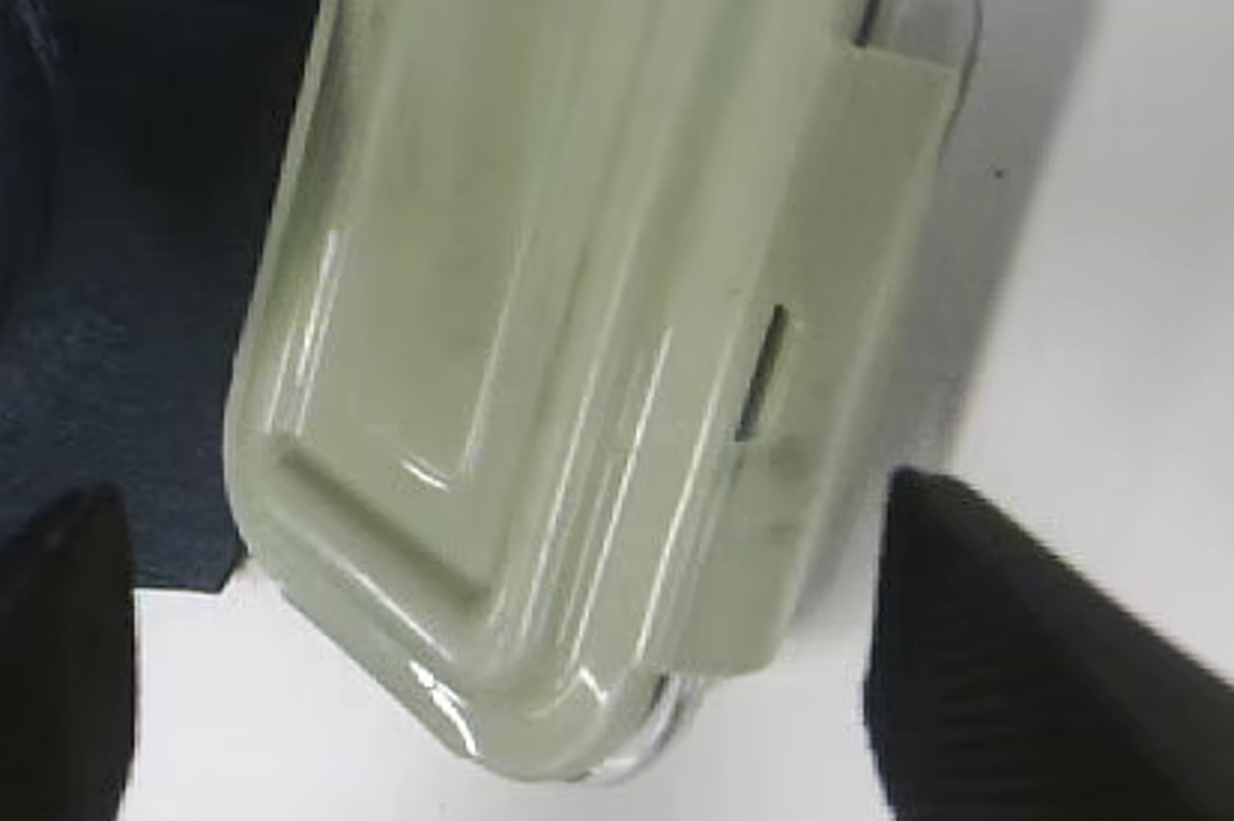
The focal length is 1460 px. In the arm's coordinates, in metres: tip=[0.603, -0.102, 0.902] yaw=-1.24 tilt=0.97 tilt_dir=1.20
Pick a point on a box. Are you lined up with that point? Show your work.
Box: at (569, 207)
Going straight down, the gripper lands at: (1141, 530)
Offset right in the picture ≈ -0.043 m
Offset up in the picture ≈ 0.044 m
Picture right, in the arm's axes = (cos(yaw), sin(yaw)) = (cos(-1.24), sin(-1.24)) = (0.325, -0.946)
Picture up, in the arm's axes = (-sin(yaw), cos(yaw)) = (0.946, 0.325)
Move = offset right * picture right + offset up * picture up = -0.043 * (0.325, -0.946) + 0.044 * (0.946, 0.325) = (0.028, 0.055) m
Goal = tip + move = (0.603, -0.102) + (0.028, 0.055) = (0.631, -0.047) m
Length of the move = sqrt(0.028^2 + 0.055^2) = 0.062 m
Lined up (within 0.02 m)? 0.062 >= 0.02, so no
